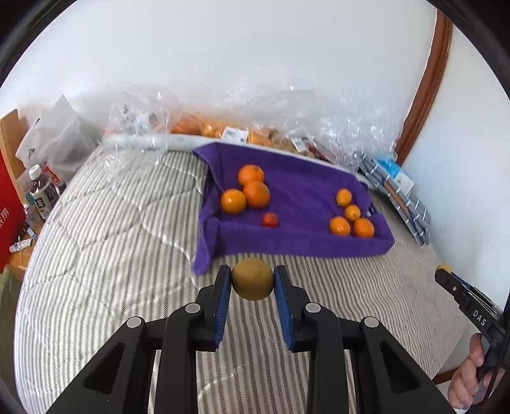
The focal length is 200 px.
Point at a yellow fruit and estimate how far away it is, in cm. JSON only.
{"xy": [232, 200], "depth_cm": 25.8}
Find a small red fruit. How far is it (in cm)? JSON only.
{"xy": [270, 219], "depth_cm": 26.0}
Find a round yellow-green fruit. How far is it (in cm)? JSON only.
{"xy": [252, 275], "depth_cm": 11.0}
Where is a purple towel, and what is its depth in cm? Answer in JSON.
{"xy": [303, 189], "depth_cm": 36.1}
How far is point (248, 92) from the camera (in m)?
0.41
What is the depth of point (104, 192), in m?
0.24
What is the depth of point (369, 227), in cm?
28.9
